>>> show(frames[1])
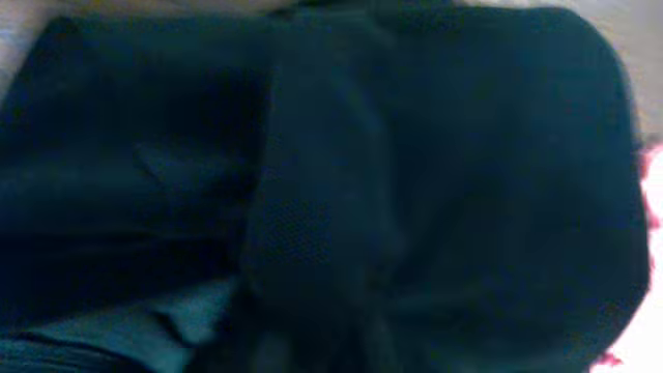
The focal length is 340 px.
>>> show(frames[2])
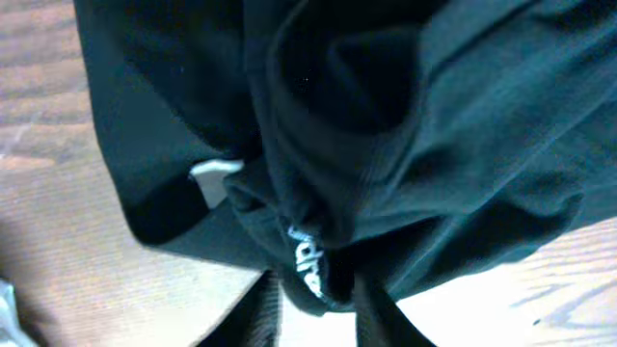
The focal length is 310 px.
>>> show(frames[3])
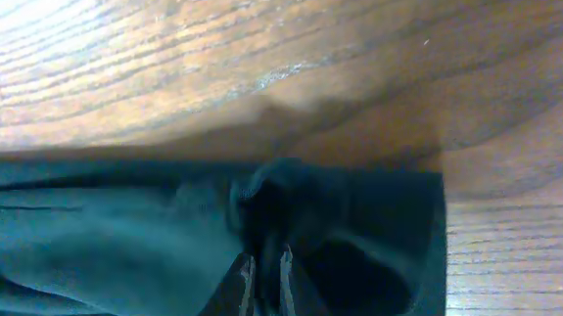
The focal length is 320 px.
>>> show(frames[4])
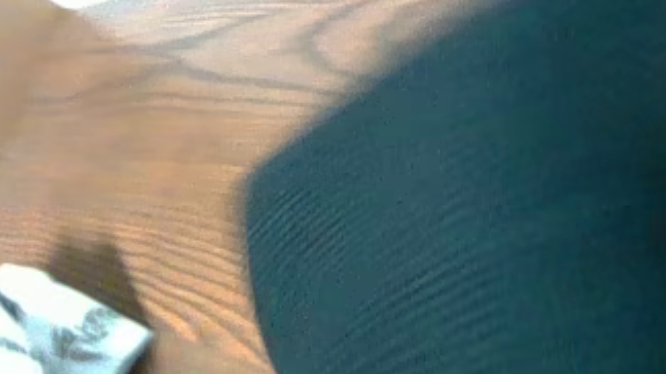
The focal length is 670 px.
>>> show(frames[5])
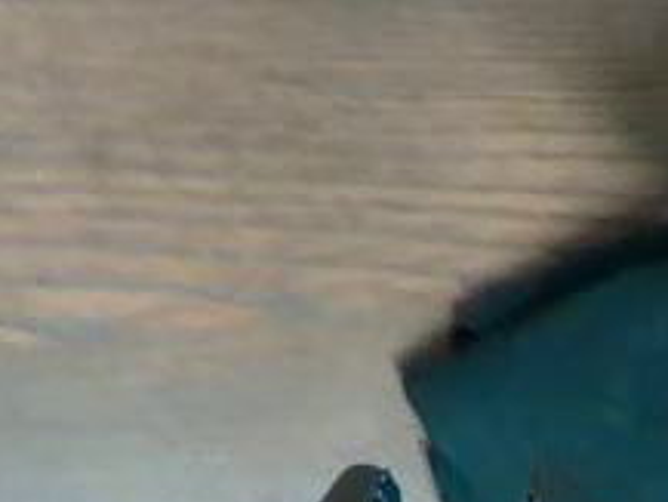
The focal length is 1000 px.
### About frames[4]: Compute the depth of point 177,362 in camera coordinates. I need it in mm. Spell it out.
five hundred twenty-three millimetres

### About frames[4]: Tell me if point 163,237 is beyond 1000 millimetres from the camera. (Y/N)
N

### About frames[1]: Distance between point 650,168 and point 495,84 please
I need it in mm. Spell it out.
three hundred seventy-four millimetres

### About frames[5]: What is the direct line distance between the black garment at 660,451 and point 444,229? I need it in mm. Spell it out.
one hundred twenty-six millimetres

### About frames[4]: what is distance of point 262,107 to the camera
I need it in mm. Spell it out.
five hundred seventy-one millimetres

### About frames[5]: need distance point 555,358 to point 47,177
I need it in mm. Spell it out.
two hundred nineteen millimetres

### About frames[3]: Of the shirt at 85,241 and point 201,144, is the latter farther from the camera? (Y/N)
N

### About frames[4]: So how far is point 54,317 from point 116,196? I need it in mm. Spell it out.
one hundred fifty-five millimetres

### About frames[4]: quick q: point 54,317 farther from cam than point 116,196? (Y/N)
N

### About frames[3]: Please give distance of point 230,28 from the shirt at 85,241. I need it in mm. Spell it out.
one hundred forty-six millimetres

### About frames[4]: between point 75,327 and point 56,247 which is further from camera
point 56,247

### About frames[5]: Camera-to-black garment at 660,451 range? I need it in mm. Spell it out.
three hundred ninety-six millimetres

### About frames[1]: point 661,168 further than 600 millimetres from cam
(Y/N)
N

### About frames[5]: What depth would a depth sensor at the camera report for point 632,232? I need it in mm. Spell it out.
four hundred forty millimetres

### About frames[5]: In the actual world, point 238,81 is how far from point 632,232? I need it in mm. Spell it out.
one hundred eighty-six millimetres

